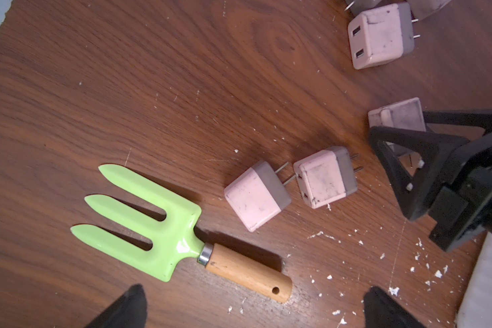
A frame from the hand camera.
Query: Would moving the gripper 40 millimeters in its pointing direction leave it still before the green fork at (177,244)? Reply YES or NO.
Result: YES
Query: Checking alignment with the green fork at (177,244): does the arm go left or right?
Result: Left
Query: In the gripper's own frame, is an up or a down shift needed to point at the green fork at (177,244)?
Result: Down
